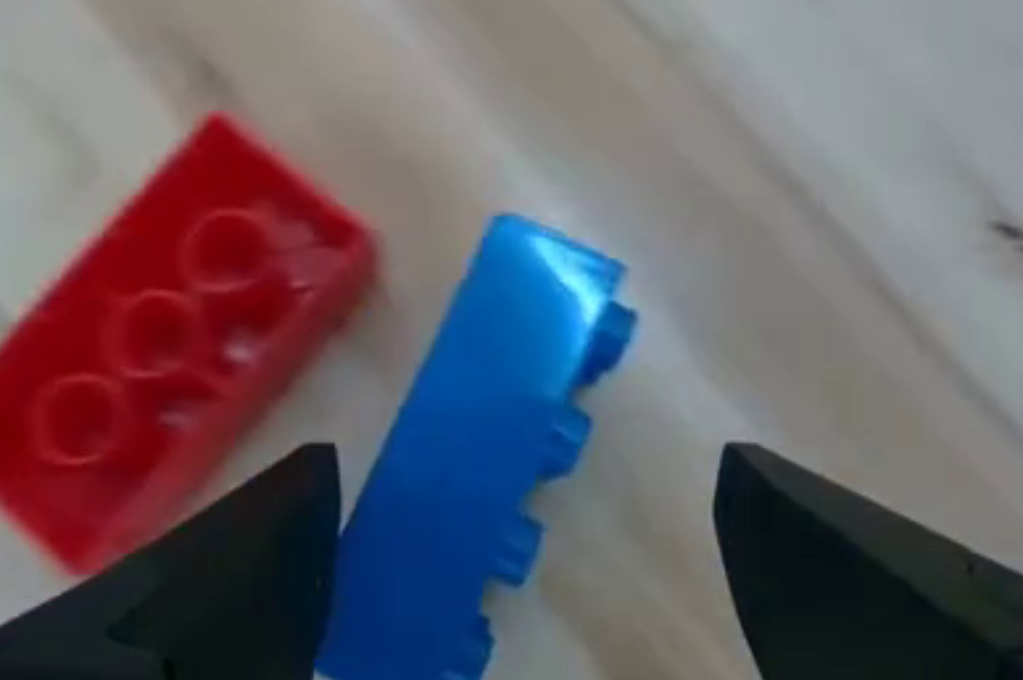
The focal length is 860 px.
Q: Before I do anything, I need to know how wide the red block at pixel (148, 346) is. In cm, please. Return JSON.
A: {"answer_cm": 3.5}
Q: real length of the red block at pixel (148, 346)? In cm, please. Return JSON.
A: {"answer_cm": 6.2}
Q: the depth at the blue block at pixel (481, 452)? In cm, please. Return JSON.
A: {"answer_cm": 10.8}
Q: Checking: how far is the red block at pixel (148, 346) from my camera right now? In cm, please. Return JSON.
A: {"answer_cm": 12.1}
